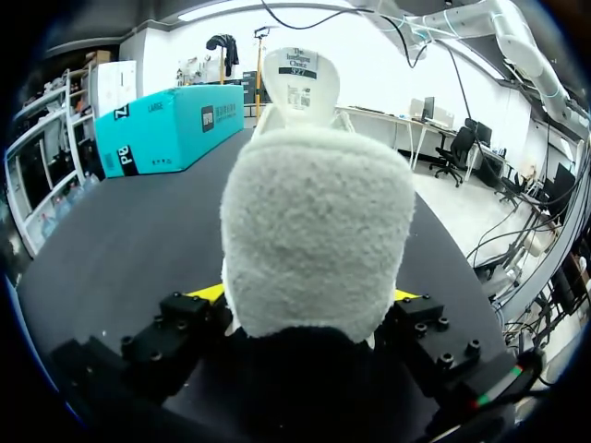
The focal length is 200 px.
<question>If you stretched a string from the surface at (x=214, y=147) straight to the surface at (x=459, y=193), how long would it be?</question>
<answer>304.3 centimeters</answer>
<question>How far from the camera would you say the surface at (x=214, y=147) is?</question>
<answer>42.1 centimeters</answer>
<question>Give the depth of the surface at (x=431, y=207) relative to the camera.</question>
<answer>170.8 centimeters</answer>
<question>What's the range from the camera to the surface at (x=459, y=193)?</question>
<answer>211.0 centimeters</answer>
